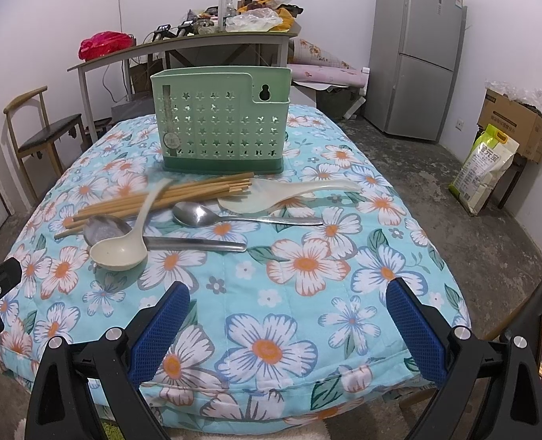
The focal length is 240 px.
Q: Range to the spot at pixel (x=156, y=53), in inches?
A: Approximately 59.3 in.
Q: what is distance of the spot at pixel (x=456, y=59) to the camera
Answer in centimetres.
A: Approximately 127.9 cm.
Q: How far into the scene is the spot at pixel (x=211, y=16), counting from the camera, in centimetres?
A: Approximately 139.6 cm.
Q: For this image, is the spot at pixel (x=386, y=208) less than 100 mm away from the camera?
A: No.
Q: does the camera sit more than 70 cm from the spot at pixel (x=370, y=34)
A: Yes.
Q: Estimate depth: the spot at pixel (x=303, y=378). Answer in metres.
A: Approximately 0.138 m.
